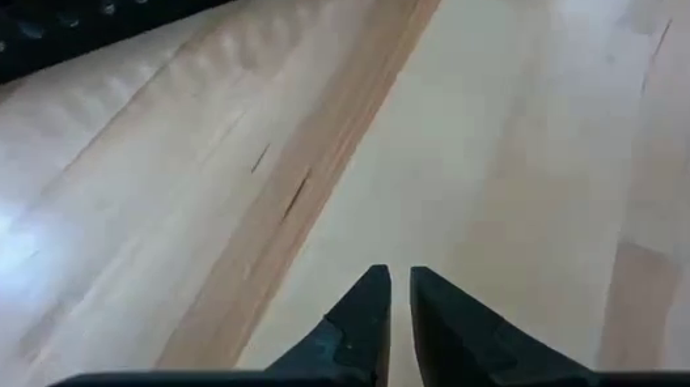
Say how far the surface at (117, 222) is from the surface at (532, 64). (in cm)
~17.9 centimeters
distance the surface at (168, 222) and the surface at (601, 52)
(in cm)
~19.3 centimeters
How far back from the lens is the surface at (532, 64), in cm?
~18.3 centimeters
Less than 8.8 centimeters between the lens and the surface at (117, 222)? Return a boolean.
False
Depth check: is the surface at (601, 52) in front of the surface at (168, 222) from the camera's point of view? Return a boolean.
False
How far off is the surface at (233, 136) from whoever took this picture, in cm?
~17.2 centimeters
